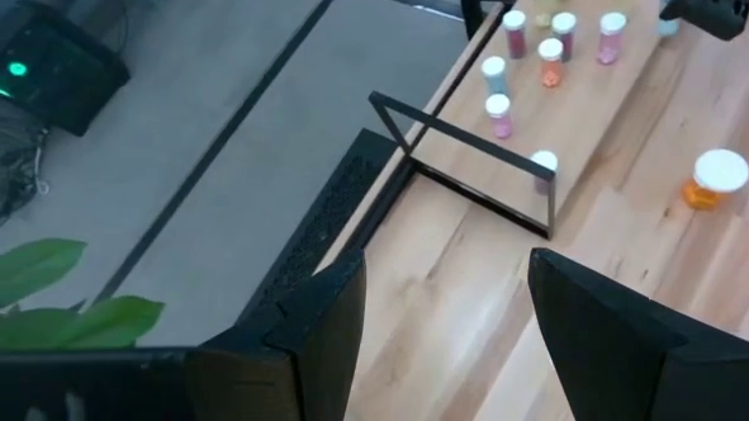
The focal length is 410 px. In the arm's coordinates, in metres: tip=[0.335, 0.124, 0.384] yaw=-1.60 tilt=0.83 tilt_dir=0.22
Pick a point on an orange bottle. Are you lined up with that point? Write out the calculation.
Orange bottle: at (719, 179)
Where the gripper would land if lowered straight down: (516, 364)
Error right in the picture ≈ 0.218 m
Error up in the picture ≈ 0.159 m
Picture right, in the arm's axes = (cos(yaw), sin(yaw)) = (cos(-1.60), sin(-1.60)) = (-0.029, -1.000)
Picture up, in the arm's axes = (-sin(yaw), cos(yaw)) = (1.000, -0.029)
Move = error right × picture right + error up × picture up = 0.218 × (-0.029, -1.000) + 0.159 × (1.000, -0.029) = (0.153, -0.223) m
New position = tip + move = (0.335, 0.124) + (0.153, -0.223) = (0.488, -0.099) m
Distance to move = √(0.153² + (-0.223)²) = 0.270 m
Lined up (within 0.02 m)? 0.270 ≥ 0.02, so no
